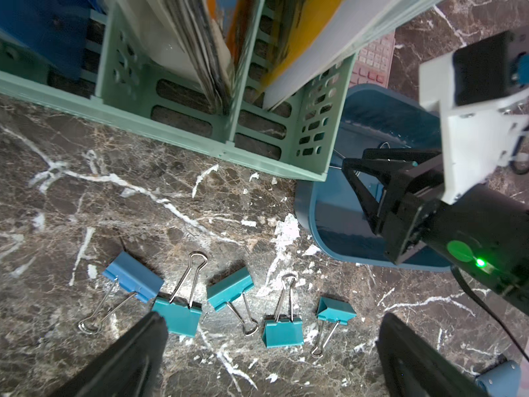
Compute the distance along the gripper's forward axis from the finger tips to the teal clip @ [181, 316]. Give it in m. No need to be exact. Approximately 0.10 m.
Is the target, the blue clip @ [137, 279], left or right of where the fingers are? That's left.
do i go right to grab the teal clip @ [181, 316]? no
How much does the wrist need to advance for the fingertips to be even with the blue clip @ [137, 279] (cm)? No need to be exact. About 9 cm along the axis.
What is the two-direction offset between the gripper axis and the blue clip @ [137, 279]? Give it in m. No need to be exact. The alignment correction needed for the blue clip @ [137, 279] in the gripper's frame is 0.13 m left and 0.07 m down.
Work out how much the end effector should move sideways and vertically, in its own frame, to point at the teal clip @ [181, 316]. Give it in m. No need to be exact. The gripper should go 0.09 m left and 0.12 m down.
